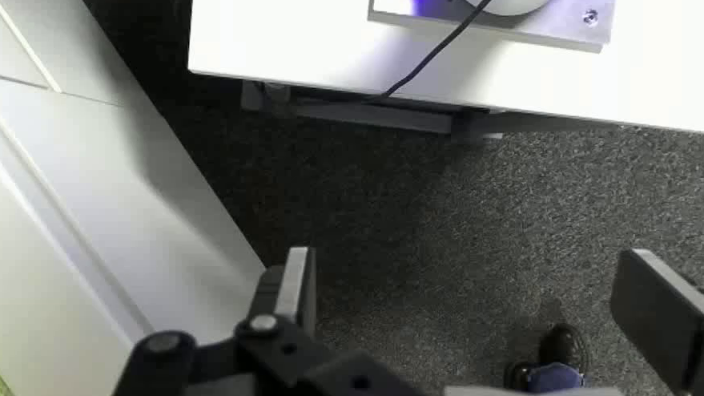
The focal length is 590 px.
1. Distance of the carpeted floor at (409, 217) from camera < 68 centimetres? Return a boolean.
false
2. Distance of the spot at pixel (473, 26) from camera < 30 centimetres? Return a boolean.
false
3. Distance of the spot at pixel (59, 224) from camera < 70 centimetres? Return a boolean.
true
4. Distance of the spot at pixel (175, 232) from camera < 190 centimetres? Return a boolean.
true
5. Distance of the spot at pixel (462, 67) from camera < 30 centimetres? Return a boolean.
false
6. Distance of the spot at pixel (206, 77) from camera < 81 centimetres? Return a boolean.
false
